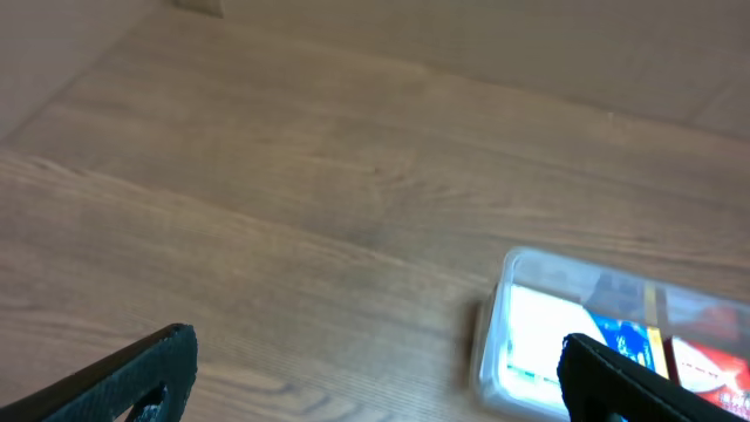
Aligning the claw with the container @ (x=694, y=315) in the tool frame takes 29.6 cm right and 16.9 cm down.
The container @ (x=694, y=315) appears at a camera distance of 35.1 cm.
